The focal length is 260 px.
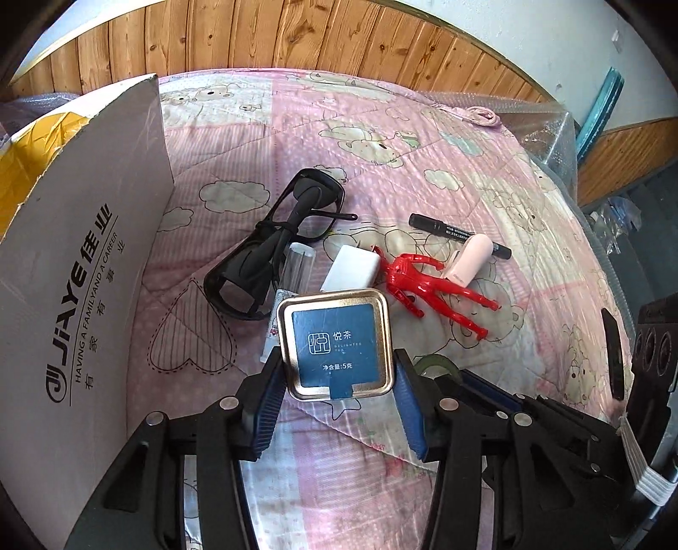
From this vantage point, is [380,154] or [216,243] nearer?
[216,243]

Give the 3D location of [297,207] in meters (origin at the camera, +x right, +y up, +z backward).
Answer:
(-0.032, 0.061, -0.191)

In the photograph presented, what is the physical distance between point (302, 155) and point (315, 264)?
0.485 ft

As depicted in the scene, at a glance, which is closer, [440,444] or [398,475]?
[440,444]

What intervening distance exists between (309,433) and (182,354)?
0.314 ft

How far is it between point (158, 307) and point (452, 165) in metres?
0.41

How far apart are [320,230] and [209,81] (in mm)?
429

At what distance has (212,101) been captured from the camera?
302 mm

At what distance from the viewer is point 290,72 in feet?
1.27

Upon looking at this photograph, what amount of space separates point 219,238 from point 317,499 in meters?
0.20

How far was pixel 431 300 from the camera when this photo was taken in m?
0.20

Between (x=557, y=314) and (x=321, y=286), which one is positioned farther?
(x=557, y=314)

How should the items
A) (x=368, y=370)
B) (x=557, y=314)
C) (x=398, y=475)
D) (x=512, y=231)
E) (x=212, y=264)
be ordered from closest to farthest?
(x=368, y=370) < (x=398, y=475) < (x=212, y=264) < (x=557, y=314) < (x=512, y=231)

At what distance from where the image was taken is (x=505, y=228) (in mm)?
299

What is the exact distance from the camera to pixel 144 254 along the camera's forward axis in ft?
0.52

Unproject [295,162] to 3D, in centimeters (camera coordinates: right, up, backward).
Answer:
(-4.7, 13.4, -25.6)

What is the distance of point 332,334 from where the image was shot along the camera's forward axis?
0.353 ft

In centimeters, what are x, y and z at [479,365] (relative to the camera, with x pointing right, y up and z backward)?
(11.9, -6.6, -19.1)

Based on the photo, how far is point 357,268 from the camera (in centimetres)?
18.2

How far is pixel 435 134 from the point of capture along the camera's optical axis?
1.288 feet

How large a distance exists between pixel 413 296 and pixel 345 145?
0.21 m

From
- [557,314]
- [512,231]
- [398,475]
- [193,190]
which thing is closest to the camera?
[398,475]

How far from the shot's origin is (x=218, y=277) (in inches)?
6.19
